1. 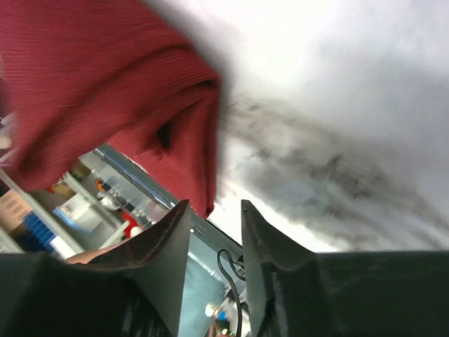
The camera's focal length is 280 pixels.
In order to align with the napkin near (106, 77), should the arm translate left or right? Left.
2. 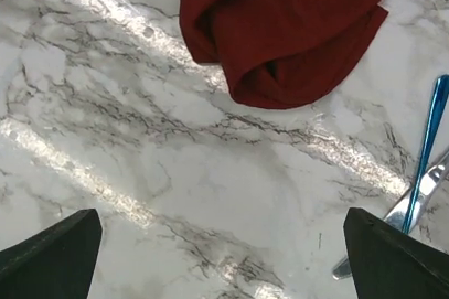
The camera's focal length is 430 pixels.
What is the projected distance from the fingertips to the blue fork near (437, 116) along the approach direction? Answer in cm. 16.0 centimeters.
